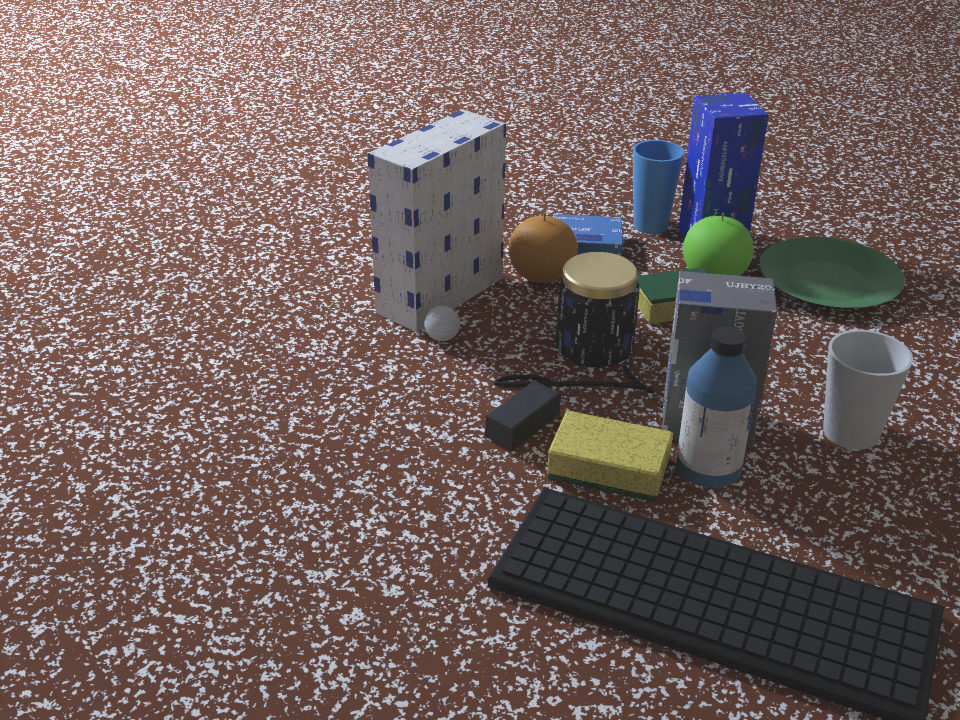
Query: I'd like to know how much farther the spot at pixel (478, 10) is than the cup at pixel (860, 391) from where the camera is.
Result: Estimated 1.17 m.
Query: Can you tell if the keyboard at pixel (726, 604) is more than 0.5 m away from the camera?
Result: yep
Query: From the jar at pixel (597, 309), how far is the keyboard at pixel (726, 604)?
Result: About 0.37 m apart.
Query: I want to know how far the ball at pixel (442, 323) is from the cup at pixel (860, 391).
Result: Just about 0.45 m.
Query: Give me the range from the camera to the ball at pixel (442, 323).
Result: 1.28 m.
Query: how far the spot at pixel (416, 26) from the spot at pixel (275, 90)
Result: Roughly 0.39 m.
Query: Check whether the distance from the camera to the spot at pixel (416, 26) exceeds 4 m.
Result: nope
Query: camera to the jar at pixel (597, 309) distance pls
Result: About 1.22 m from the camera.
